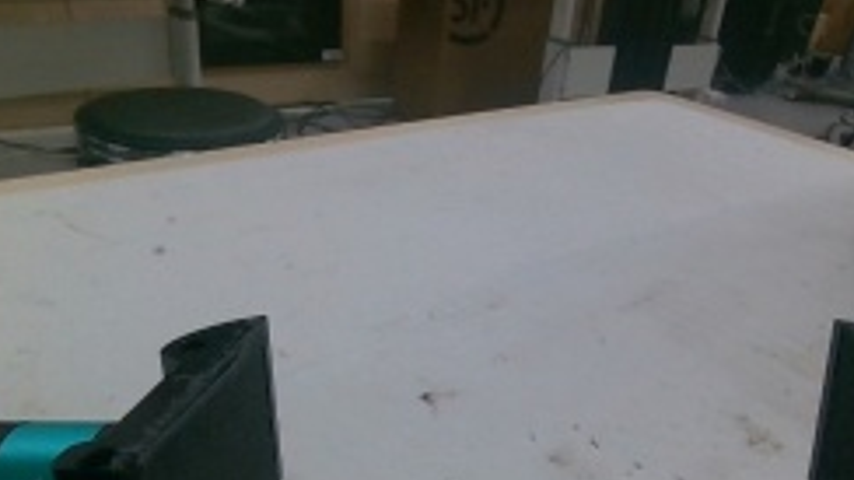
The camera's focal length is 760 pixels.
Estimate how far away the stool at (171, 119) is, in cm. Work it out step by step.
Actual span ~ 28.8 cm
Edge pixels: (80, 133), (267, 106)
Span in the image = sqrt((267 - 80)**2 + (133 - 106)**2) = 189 px
Depth = focal length * actual span / span in the image = 760 * 28.8 / 189 = 115.8 cm
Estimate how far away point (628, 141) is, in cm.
58.6
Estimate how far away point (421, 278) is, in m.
0.34
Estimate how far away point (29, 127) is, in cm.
213.1
